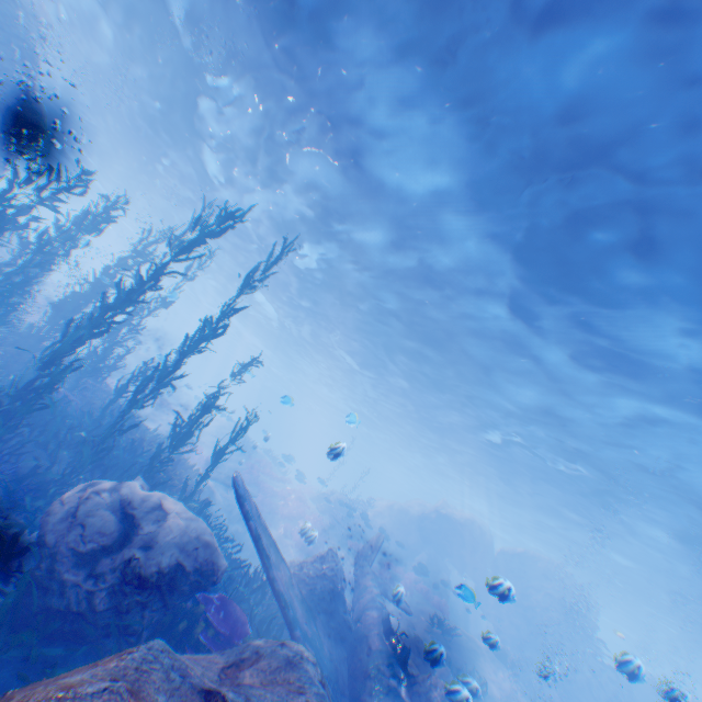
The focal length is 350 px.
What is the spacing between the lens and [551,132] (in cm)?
798

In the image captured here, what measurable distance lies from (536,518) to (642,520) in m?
13.4

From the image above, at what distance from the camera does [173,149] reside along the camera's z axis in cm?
1983

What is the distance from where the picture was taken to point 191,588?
597 centimetres

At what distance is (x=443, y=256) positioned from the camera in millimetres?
13188

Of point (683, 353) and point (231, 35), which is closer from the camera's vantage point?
point (683, 353)

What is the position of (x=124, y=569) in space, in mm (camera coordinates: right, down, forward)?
(-3383, 3268, 5242)

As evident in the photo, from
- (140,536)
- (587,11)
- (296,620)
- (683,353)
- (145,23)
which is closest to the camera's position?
(140,536)

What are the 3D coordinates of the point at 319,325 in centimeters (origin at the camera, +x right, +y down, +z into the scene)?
(-246, -203, 2758)

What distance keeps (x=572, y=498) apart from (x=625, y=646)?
192ft

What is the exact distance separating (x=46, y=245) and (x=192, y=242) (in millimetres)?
4641

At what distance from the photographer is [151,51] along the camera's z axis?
565 inches

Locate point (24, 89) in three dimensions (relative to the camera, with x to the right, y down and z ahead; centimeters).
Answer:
(-1076, -863, 1158)

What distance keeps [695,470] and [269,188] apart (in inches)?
855

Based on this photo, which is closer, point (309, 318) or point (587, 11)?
point (587, 11)

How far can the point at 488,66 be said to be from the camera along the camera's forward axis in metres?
7.75

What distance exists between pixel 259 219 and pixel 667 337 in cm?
1886

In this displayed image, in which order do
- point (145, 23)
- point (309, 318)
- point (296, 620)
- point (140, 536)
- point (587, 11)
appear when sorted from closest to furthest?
point (140, 536), point (587, 11), point (296, 620), point (145, 23), point (309, 318)

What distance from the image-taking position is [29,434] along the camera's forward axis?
8.47 m

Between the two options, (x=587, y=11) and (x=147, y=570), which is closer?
(x=147, y=570)

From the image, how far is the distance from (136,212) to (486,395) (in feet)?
120

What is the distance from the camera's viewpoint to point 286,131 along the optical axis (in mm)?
13156

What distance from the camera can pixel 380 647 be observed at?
9.32 m
